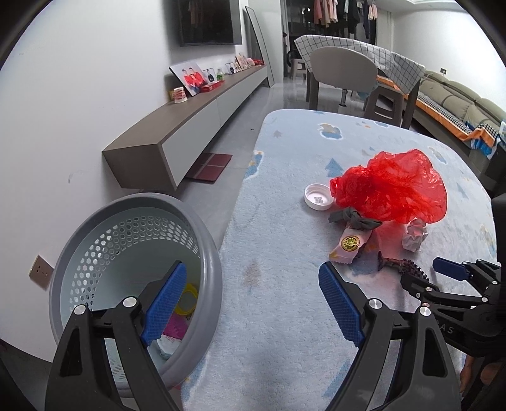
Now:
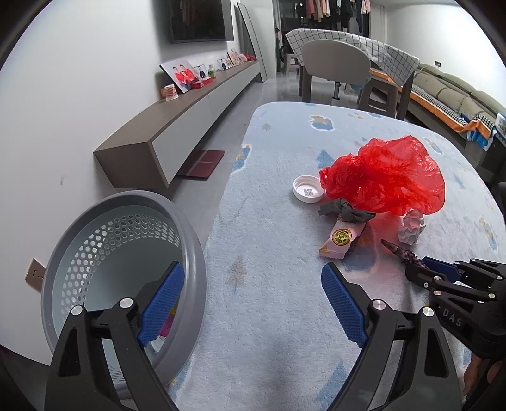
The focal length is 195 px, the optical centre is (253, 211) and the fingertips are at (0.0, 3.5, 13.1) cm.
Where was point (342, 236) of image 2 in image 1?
[351, 242]
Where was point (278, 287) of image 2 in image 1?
[290, 289]
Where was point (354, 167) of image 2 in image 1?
[363, 178]
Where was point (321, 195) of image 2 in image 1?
[331, 203]
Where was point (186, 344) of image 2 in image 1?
[202, 342]
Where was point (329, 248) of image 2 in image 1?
[338, 253]
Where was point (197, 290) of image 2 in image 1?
[214, 291]
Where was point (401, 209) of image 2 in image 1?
[405, 218]
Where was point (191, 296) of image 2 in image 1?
[208, 296]
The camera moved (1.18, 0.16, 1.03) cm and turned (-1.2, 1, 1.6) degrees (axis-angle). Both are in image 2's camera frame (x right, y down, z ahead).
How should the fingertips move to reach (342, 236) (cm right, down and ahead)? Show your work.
In image 1: (351, 242)
Lens distortion: too large to triangulate
Estimated depth ≈ 16.6 cm
Right of the camera ≈ 8.2 cm
Down from the camera ≈ 2.3 cm
Offset = (right, down, depth) - fingertips = (8.2, 2.3, 16.6) - (0.0, 3.5, 13.1) = (8.2, -1.2, 3.5) cm
Is that point where the fingertips would close? no
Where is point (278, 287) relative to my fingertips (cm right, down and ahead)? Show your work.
In image 1: (290, 289)
Lens distortion: too large to triangulate
Estimated depth ≈ 16.2 cm
Right of the camera ≈ 2.2 cm
Down from the camera ≈ 6.7 cm
Offset = (right, down, depth) - fingertips = (2.2, 6.7, 16.2) - (0.0, 3.5, 13.1) = (2.2, 3.2, 3.1) cm
Is that point where the fingertips would close? no
